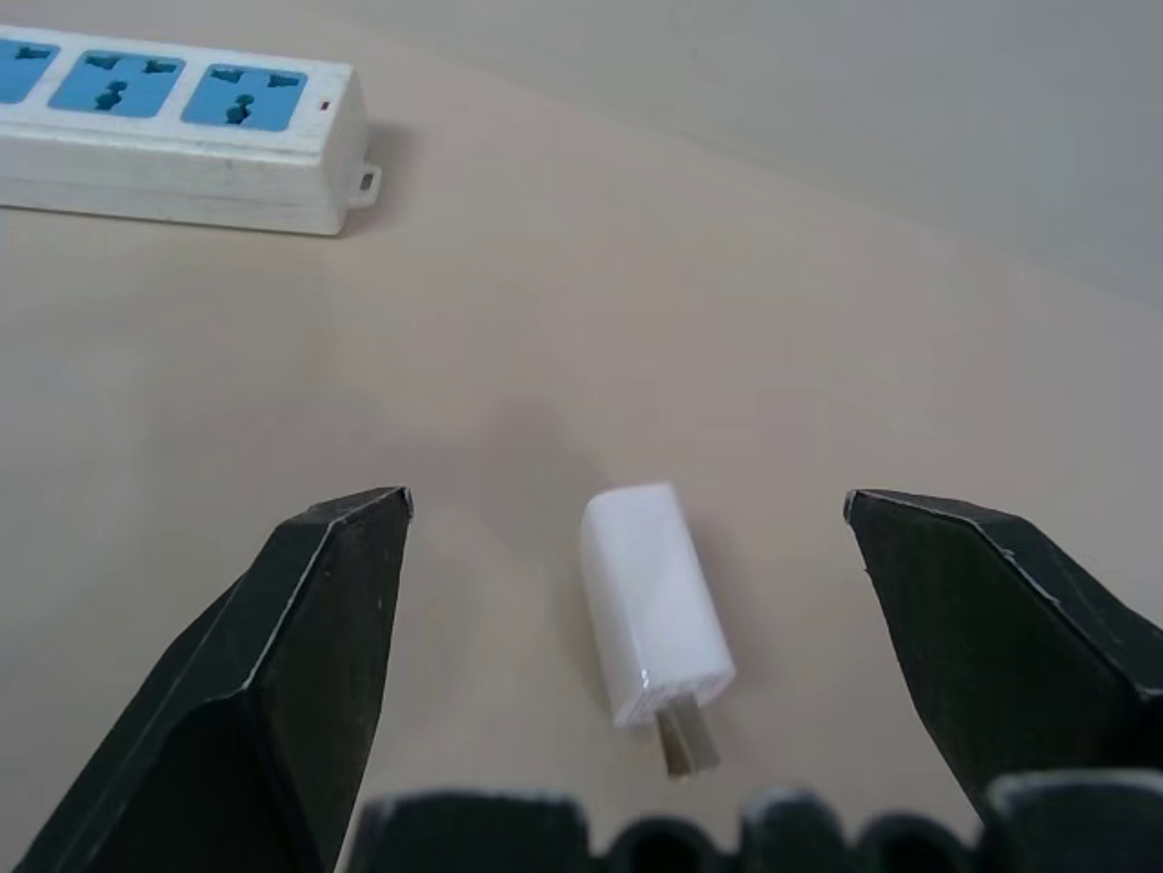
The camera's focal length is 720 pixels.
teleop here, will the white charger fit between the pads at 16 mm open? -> nope
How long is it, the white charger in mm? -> 69
